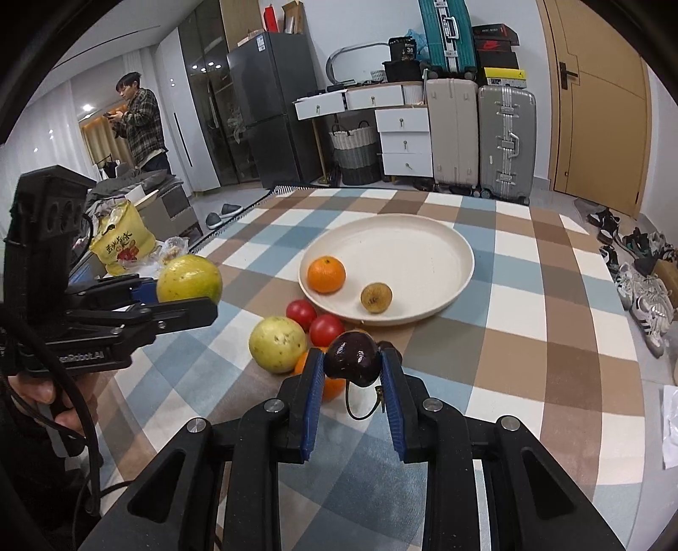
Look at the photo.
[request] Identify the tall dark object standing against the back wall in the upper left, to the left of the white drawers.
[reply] It is a dark grey refrigerator.
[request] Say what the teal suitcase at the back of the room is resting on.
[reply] On top of a grey suitcase
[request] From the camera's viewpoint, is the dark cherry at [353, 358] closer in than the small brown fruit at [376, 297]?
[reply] yep
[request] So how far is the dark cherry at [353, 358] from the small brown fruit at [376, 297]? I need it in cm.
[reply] 14.6
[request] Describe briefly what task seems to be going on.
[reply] Picking up fruit with grippers
